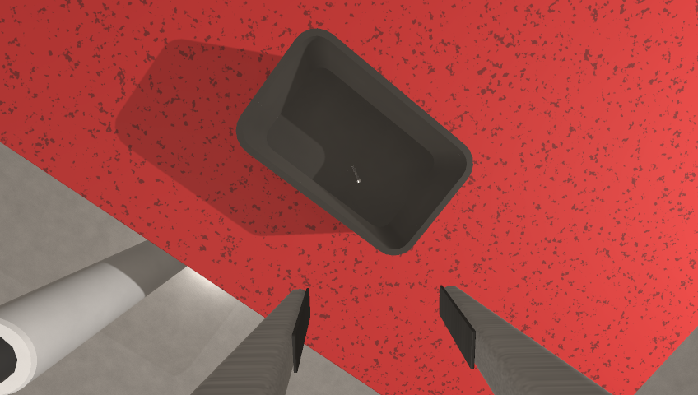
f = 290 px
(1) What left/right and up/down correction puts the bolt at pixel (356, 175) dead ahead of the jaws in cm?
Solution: 0.2 centimeters left, 4.0 centimeters up
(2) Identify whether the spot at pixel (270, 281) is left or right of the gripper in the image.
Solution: left
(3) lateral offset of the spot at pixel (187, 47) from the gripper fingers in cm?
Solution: 16.9 centimeters left
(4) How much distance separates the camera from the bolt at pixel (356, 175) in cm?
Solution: ~30.9 centimeters
